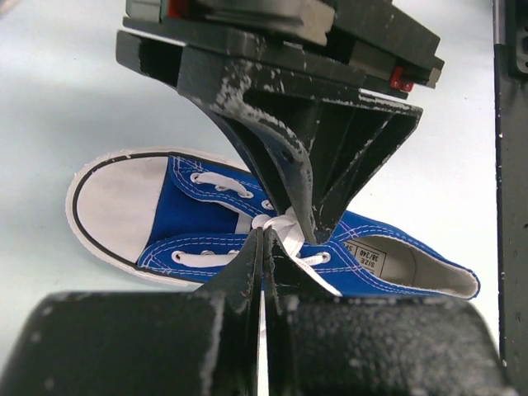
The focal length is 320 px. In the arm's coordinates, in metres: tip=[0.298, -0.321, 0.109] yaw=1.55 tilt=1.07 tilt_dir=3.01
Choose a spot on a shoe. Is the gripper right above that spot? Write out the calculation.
Shoe: at (166, 214)
Spot straight below the gripper: (237, 246)
Error right in the picture: about -0.048 m
Error up in the picture: about 0.016 m
Picture right, in the arm's axes = (cos(yaw), sin(yaw)) = (cos(1.55), sin(1.55)) = (0.021, 1.000)
Picture up, in the arm's axes = (-sin(yaw), cos(yaw)) = (-1.000, 0.021)
Move = error right * picture right + error up * picture up = -0.048 * (0.021, 1.000) + 0.016 * (-1.000, 0.021) = (-0.017, -0.048) m
Target = tip + move = (0.298, -0.321) + (-0.017, -0.048) = (0.281, -0.369) m
Distance to move = sqrt((-0.017)^2 + (-0.048)^2) = 0.051 m
Lined up (within 0.02 m)? 0.051 >= 0.02, so no
